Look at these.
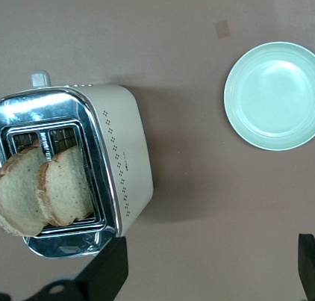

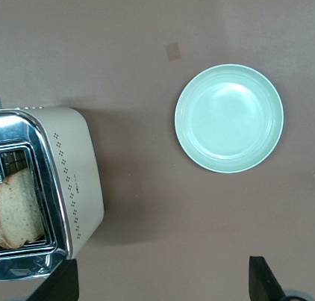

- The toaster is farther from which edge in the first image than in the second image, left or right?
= left
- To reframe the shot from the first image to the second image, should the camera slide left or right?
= right
